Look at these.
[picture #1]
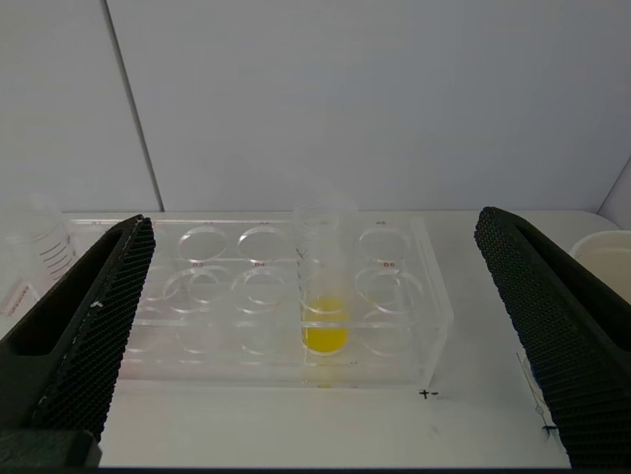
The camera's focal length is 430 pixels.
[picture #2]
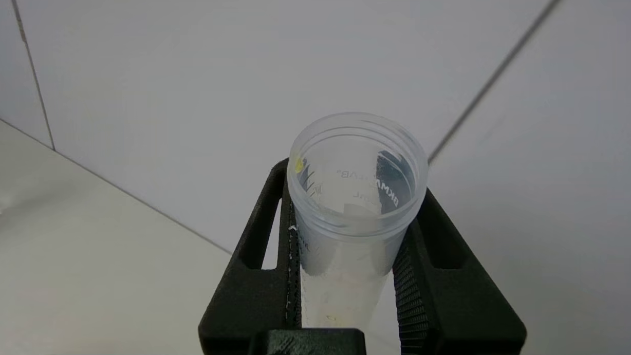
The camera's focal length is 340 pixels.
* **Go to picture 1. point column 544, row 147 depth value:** 35.8 cm
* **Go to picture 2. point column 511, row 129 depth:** 21.6 cm
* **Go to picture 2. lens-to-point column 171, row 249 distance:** 39.9 cm
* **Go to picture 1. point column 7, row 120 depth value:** 32.3 cm
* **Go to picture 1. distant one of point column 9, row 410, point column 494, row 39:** point column 494, row 39
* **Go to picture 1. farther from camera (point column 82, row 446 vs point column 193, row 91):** point column 193, row 91
